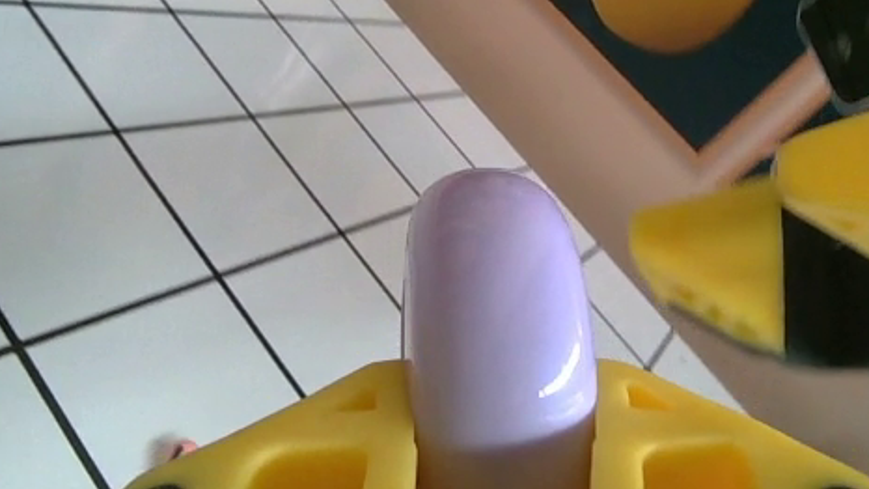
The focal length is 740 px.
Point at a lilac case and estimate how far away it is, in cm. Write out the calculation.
Position in the image: (495, 336)
Edge pixels: (407, 373), (597, 373)
Apparent span = 597 - 407 = 190 px
Physical span ≈ 1.9 cm
Depth = focal length * physical span / apparent span = 740 * 1.9 / 190 = 7.4 cm
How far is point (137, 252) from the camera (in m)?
0.348
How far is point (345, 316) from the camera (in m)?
0.411
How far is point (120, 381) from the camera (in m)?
0.299
